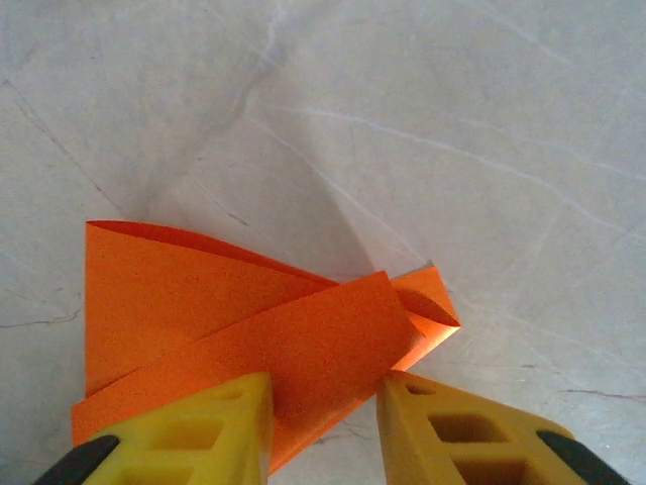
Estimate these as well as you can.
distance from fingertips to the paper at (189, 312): 3.7cm.
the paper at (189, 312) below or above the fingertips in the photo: Above.
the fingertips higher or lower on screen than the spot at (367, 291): Lower.
